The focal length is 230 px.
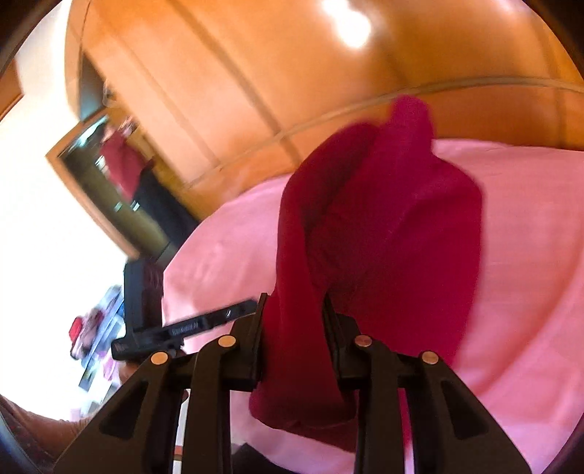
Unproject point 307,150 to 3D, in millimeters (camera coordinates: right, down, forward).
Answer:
(62, -258, 595)

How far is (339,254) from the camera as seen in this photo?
0.124 meters

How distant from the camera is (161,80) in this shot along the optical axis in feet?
1.832

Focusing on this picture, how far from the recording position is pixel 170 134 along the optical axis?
0.761 m

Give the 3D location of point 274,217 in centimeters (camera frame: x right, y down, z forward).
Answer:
(-2.7, -5.8, 54.2)

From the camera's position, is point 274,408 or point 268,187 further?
point 268,187

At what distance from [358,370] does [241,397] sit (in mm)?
254

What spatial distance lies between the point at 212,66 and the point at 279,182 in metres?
0.432

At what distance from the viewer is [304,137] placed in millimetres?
569

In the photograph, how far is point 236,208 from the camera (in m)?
0.731

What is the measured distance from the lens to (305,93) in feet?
1.505

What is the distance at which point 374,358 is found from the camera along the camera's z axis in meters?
0.061

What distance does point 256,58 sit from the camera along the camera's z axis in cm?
42.2

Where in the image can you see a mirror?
[120, 190]

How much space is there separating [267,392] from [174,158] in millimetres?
1026

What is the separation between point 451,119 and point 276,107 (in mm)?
433

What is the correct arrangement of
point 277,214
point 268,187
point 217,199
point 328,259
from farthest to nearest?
1. point 217,199
2. point 268,187
3. point 277,214
4. point 328,259

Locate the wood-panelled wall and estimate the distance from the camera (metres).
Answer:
[255, 73], 0.459 metres

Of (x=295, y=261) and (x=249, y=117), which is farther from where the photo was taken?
(x=249, y=117)
